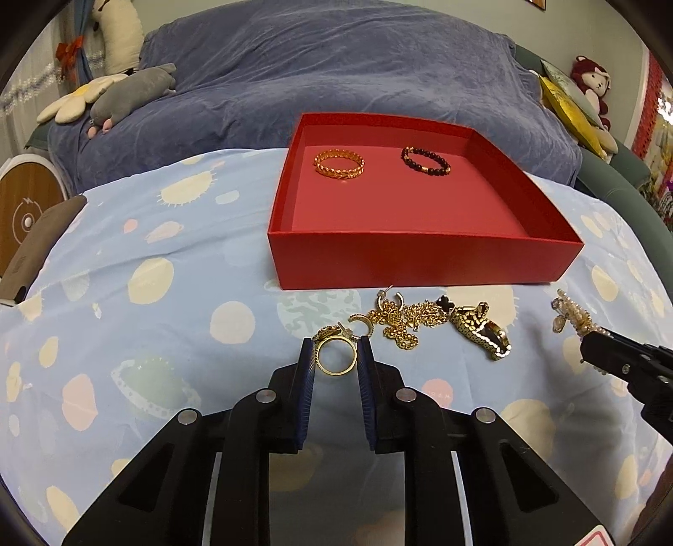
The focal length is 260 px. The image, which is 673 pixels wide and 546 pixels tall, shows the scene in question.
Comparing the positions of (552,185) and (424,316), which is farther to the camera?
(552,185)

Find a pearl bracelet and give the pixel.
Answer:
(574,317)

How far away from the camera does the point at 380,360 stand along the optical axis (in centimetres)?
14.1

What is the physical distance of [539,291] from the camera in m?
0.176

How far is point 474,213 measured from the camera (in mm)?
231

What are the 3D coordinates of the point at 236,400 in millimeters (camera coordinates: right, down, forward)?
(-54, 62, 120)

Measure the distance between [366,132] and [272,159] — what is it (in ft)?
0.411

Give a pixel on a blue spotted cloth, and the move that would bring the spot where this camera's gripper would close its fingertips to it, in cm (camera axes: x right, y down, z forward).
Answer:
(168, 294), offset (-12.1, -2.6, 2.8)

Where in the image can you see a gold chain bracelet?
[340, 165]

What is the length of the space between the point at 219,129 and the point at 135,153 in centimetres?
32.3

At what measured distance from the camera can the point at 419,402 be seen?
0.073 meters

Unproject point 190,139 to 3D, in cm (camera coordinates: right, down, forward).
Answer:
(-44.2, -42.8, 60.3)

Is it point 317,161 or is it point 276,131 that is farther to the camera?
point 276,131

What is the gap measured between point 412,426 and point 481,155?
0.343 metres

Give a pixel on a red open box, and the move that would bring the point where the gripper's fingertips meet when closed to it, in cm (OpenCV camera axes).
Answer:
[421,263], offset (5.0, -4.6, 2.1)

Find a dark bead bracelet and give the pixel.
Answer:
(425,161)

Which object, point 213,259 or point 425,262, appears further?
point 213,259

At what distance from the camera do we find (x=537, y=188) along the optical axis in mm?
188

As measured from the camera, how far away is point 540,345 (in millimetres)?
145

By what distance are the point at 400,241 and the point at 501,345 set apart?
0.090 meters

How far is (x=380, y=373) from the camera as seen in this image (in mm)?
91

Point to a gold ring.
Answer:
(337, 358)

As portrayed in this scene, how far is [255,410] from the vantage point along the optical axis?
2.80 inches
